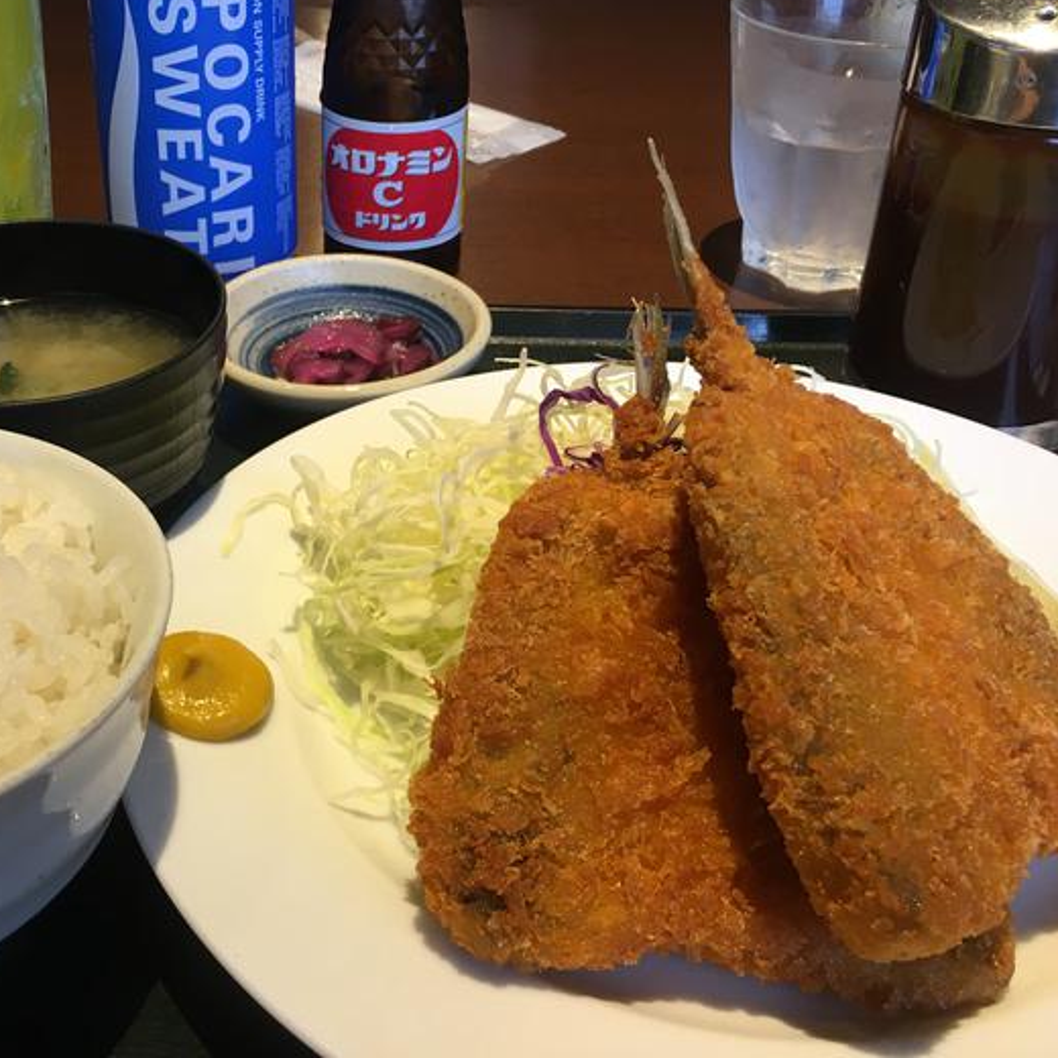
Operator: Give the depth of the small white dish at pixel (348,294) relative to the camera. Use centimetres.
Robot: Approximately 52.9 centimetres.
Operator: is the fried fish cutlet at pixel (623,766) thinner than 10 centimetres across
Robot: Yes.
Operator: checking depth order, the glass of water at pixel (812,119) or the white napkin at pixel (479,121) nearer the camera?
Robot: The glass of water.
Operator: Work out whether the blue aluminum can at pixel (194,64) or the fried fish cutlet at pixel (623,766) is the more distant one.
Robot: The blue aluminum can.
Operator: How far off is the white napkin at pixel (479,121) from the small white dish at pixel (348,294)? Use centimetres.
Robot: Approximately 18.3 centimetres.
